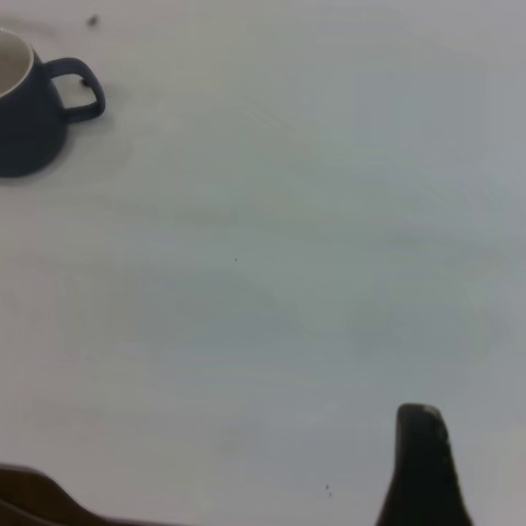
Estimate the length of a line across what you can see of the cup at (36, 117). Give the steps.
Real size ≈ 10.0 cm
Edges: (36, 53), (36, 172)
Apparent size = 172 − 53 = 119 px
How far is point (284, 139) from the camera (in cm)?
58.5
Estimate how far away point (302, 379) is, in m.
0.48
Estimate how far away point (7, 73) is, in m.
0.54
